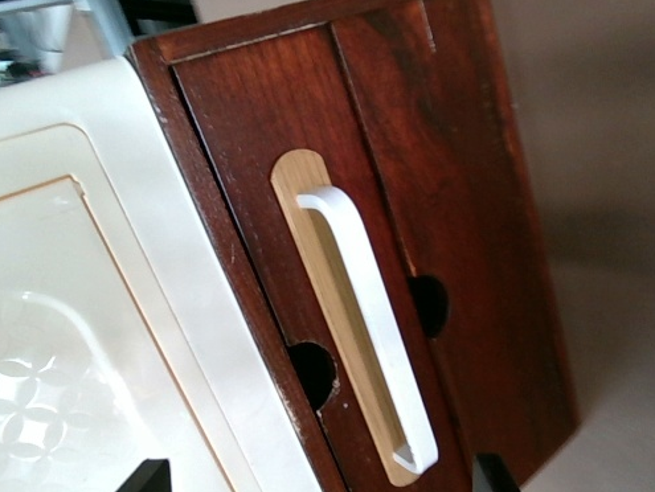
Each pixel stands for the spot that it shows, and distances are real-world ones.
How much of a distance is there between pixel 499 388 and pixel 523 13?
0.233 m

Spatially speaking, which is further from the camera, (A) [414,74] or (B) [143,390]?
(A) [414,74]

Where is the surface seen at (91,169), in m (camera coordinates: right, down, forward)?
(-0.094, -0.030, 0.213)

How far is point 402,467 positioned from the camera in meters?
0.301

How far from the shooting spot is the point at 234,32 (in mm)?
234

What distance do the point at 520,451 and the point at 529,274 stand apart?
5.10 inches

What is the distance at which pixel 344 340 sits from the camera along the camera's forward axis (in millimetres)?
272

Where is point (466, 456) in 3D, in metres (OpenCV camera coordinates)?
(0.092, 0.141, 0.329)

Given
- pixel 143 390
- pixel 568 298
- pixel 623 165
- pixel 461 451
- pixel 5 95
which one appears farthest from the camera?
pixel 568 298

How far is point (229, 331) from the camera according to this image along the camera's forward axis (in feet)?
0.807

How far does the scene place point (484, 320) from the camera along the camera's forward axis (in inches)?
12.76

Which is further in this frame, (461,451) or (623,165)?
(461,451)

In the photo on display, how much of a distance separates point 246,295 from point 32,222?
9.2 cm

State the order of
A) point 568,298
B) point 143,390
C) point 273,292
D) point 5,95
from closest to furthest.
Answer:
1. point 5,95
2. point 143,390
3. point 273,292
4. point 568,298

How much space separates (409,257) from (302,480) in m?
0.136

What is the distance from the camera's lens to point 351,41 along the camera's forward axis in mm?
261

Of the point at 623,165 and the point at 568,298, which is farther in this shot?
the point at 568,298

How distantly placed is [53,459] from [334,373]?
135 mm

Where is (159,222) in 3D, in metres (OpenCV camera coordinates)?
(-0.072, -0.010, 0.227)

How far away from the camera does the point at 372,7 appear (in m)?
0.265

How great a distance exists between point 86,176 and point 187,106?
0.168 feet

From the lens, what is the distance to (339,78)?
0.262 meters

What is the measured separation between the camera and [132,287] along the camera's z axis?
224mm
